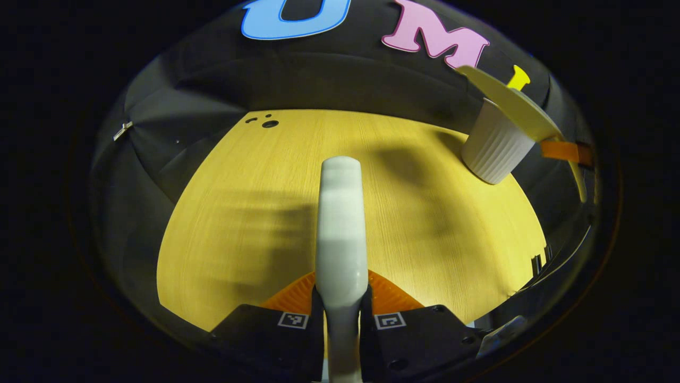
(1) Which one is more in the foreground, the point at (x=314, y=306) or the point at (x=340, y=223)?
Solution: The point at (x=314, y=306)
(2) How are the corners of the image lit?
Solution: Very dark, almost black
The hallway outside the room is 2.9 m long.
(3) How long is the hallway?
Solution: The hallway is 2.9 m long.
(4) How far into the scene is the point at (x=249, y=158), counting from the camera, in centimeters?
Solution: Roughly 35.8 centimetres
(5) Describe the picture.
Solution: A gripper with orange parts holds a pale, smooth object over a light wooden table, with a white ribbed container to the right and colourful letters on a dark backdrop.
